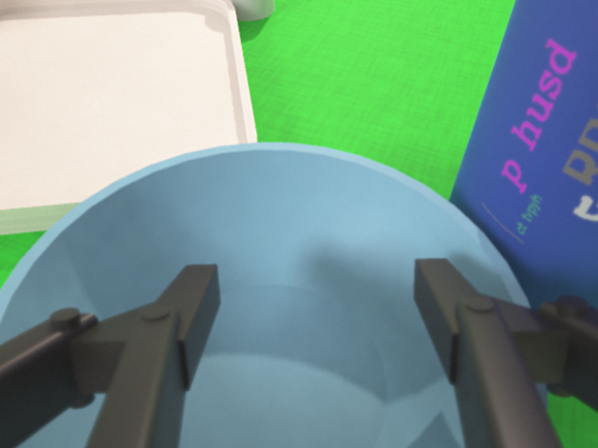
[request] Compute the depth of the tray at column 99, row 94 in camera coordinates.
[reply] 20.0 centimeters
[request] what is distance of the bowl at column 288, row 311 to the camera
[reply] 13.6 centimeters
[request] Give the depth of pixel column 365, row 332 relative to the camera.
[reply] 13.2 centimeters
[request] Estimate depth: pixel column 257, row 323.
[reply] 13.3 centimeters
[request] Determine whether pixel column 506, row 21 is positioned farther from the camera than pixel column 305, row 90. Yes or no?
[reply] yes
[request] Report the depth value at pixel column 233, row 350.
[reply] 12.8 centimeters
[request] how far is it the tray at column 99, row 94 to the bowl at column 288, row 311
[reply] 12.1 centimeters
